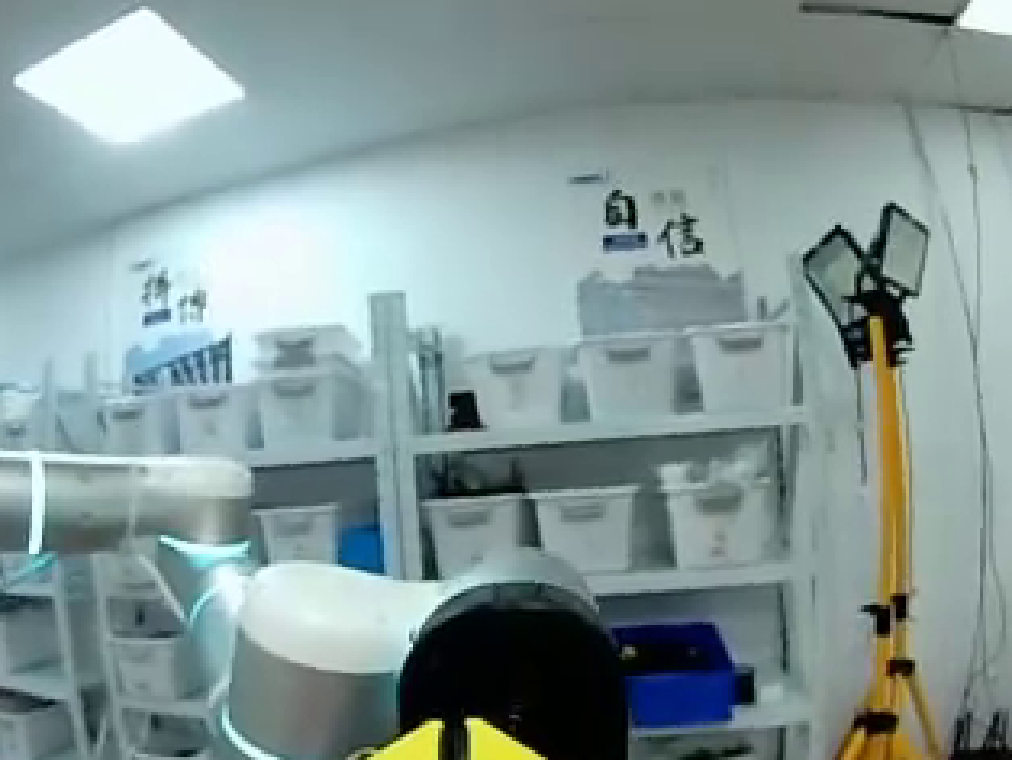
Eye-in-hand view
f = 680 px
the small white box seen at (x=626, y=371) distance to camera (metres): 1.8
